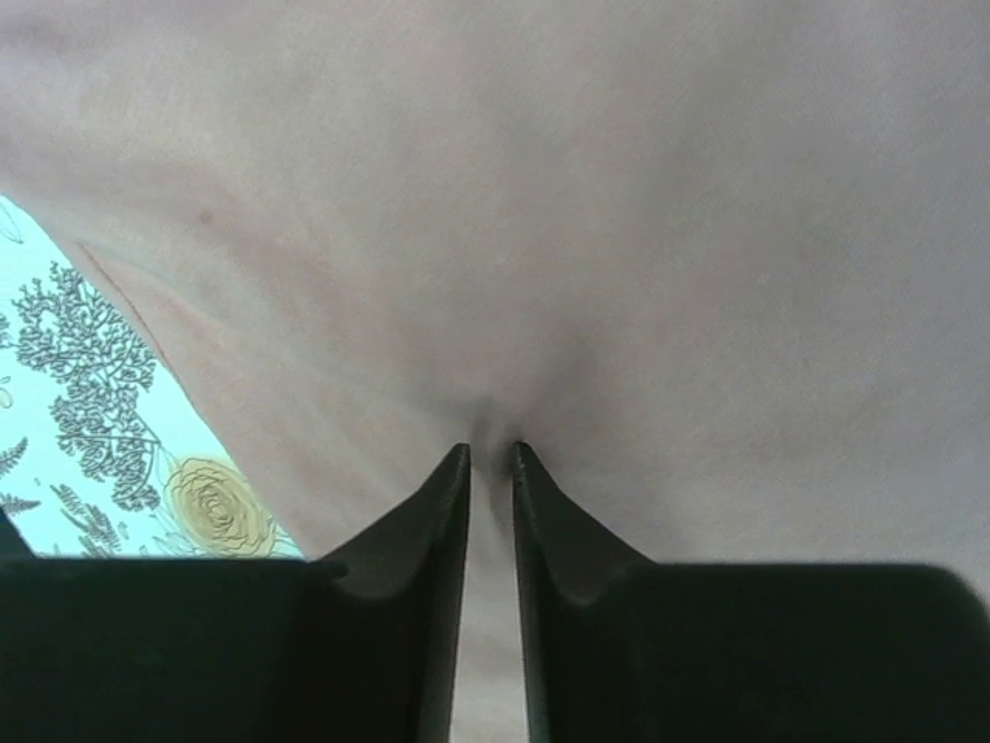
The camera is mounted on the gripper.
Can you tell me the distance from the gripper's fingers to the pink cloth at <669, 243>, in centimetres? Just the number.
6.4
